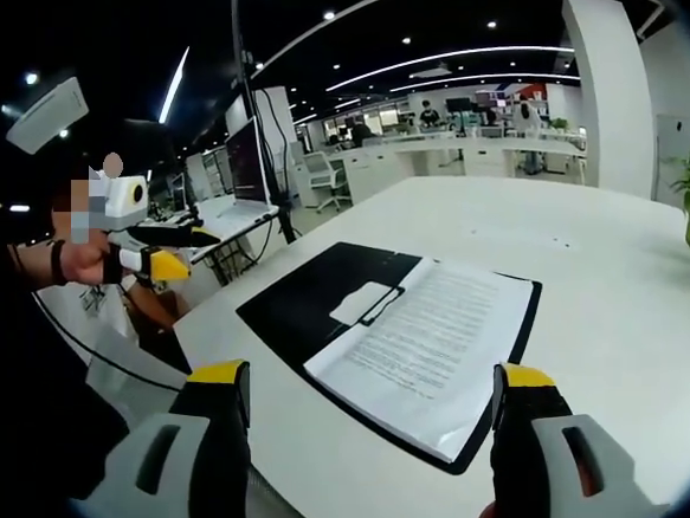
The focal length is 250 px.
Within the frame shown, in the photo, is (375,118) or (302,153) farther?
(375,118)

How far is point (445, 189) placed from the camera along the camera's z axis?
0.869 meters

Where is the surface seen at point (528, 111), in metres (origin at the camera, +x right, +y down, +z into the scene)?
(3.019, -2.526, 2.822)

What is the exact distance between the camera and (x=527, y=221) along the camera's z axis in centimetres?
50.6

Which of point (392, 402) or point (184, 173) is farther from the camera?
point (184, 173)

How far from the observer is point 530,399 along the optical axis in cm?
5.7

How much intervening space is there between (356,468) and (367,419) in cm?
6.0

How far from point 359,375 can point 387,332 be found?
0.076 m

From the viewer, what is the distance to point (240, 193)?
75.3 centimetres

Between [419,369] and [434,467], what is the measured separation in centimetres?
11.9

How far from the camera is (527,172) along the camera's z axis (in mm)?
3294

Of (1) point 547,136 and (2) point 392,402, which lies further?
(1) point 547,136

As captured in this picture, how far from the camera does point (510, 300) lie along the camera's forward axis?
0.304 metres

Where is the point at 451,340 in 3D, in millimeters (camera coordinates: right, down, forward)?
(132, 102, 282)

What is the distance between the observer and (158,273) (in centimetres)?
21.3

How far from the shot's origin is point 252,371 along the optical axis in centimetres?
32.7

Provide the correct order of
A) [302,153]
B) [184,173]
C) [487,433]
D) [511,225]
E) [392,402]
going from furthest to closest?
1. [302,153]
2. [184,173]
3. [511,225]
4. [392,402]
5. [487,433]

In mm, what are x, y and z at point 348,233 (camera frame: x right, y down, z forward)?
(10, -71, 701)

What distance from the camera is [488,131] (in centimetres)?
308.6

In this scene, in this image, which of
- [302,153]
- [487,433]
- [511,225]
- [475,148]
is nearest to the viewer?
[487,433]

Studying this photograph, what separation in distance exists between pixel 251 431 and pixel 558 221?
75.6 cm

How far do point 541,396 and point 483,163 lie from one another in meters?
2.463

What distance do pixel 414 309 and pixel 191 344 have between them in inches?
17.03
